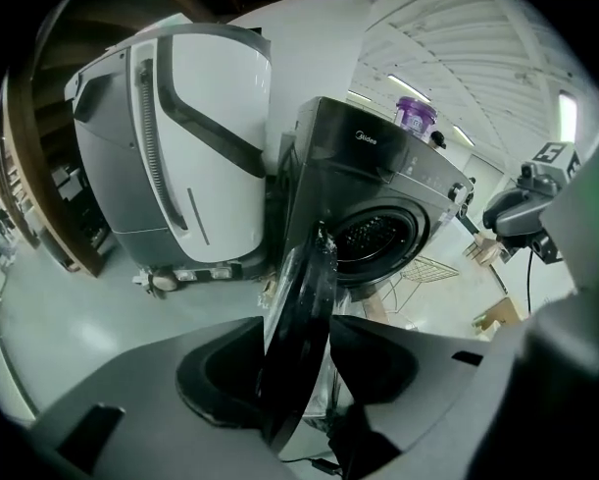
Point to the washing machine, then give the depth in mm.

379,175, 296 mm

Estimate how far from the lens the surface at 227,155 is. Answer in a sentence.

The surface at 227,155 sits about 356 mm away.

